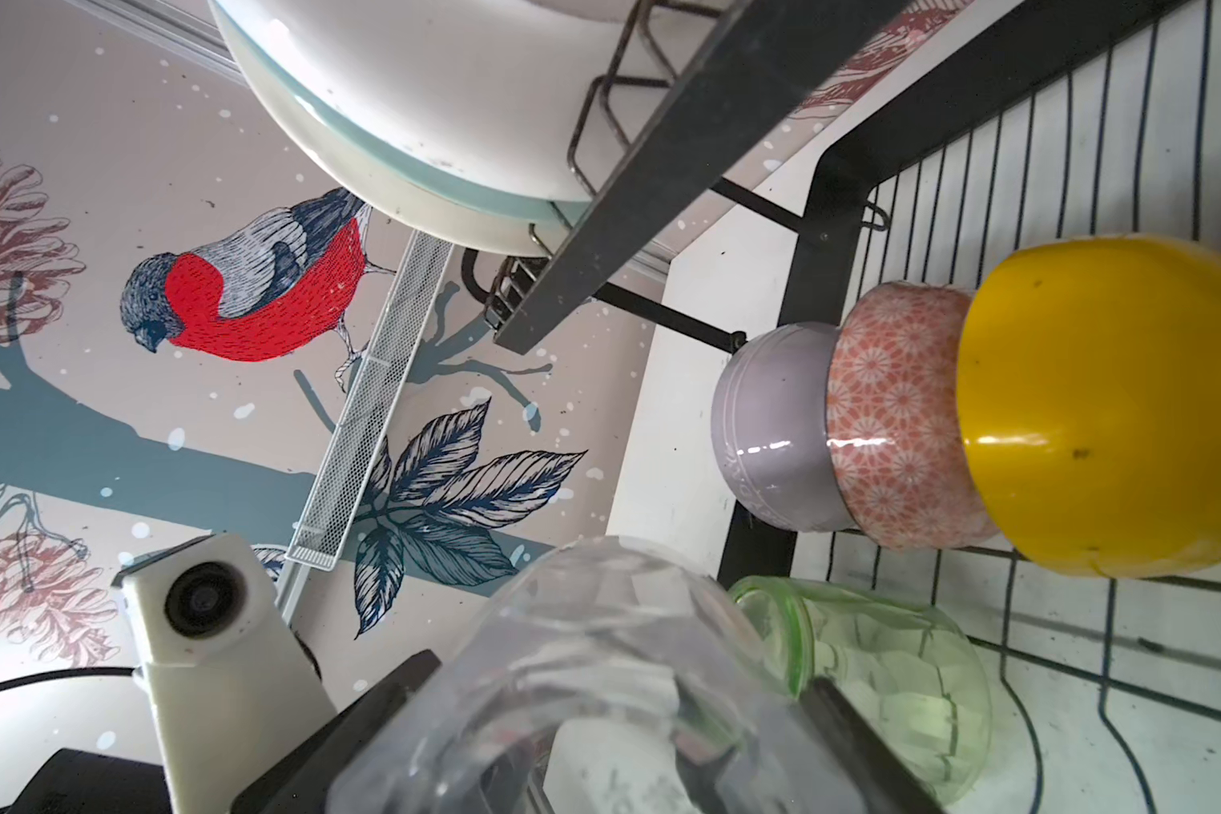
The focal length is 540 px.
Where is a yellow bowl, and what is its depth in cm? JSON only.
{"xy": [1165, 398], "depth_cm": 14.1}
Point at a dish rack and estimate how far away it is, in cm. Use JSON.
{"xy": [1154, 101], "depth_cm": 24.9}
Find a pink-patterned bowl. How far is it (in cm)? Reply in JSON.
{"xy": [892, 425], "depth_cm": 20.6}
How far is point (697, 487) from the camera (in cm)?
55.1
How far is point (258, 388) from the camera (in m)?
0.69
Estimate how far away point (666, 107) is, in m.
0.10
